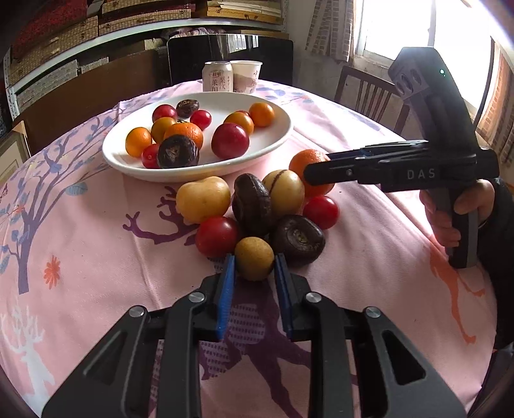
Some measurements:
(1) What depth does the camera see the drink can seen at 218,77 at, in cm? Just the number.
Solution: 31.6
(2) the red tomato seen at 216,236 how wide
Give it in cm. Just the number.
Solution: 3.0
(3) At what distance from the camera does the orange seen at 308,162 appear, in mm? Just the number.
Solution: 164
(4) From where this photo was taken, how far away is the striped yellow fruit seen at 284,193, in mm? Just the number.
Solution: 143
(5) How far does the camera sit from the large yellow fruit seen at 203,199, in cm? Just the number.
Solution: 13.3
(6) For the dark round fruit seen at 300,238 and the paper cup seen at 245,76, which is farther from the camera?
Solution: paper cup
